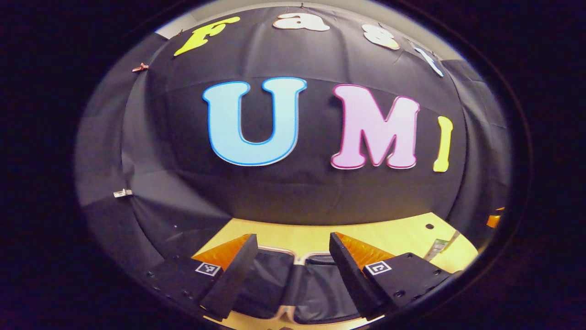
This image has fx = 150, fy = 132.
Please tell me the depth of the spot at pixel column 380, row 148 as seen from the camera. Measure in cm. No need to be exact. Answer in a sentence.
=> From the look of it, the spot at pixel column 380, row 148 is 45cm from the camera.
How far away from the viewer does the spot at pixel column 256, row 152 sit? Measure in cm. No need to be exact. Answer in a sentence.
=> From the lens, the spot at pixel column 256, row 152 is about 45cm away.
What's the depth of the spot at pixel column 182, row 135 in this frame? Measure in cm. No need to be exact. Answer in a sentence.
=> In this image, the depth of the spot at pixel column 182, row 135 is roughly 44cm.
